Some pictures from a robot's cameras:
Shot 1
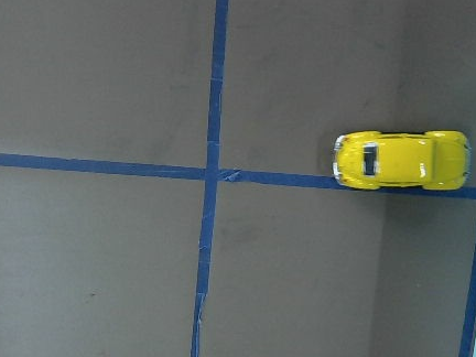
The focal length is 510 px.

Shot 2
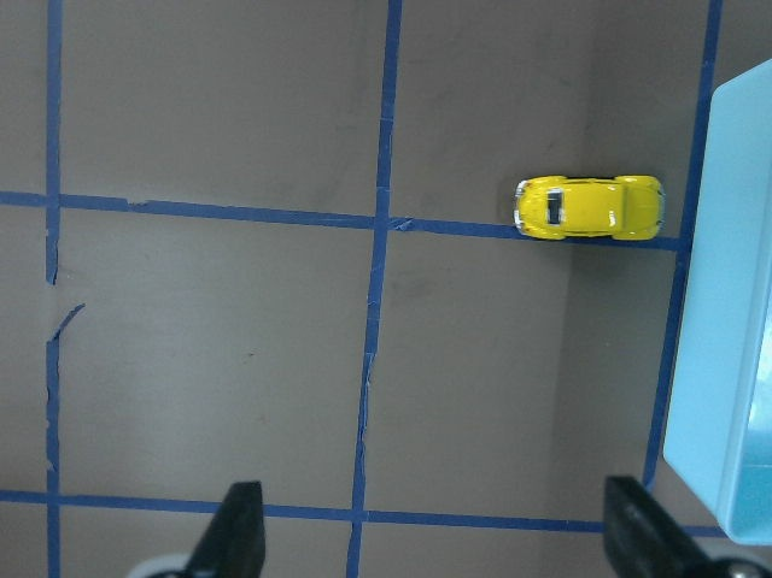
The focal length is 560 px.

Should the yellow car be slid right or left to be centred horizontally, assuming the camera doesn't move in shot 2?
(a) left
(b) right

(a) left

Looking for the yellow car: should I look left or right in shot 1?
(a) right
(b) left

(a) right

